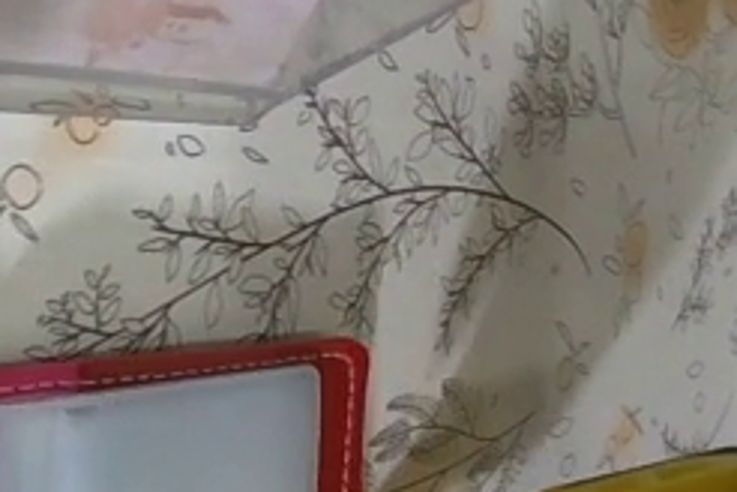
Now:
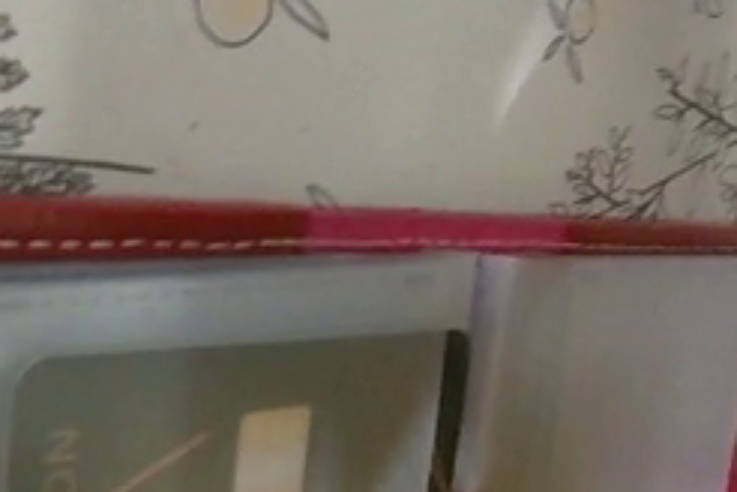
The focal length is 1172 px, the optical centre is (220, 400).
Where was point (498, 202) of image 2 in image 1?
out of view
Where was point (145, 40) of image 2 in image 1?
out of view
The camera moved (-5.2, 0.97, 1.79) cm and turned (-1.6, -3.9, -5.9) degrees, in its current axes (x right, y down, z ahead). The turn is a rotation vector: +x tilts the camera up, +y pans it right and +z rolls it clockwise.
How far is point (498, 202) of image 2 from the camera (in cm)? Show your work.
Same point in image 1: out of view, so can't triangulate
Depth by eye ≈ 12.8 cm
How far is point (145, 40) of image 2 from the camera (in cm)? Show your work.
Same point in image 1: out of view, so can't triangulate
Depth by eye ≈ 9.2 cm
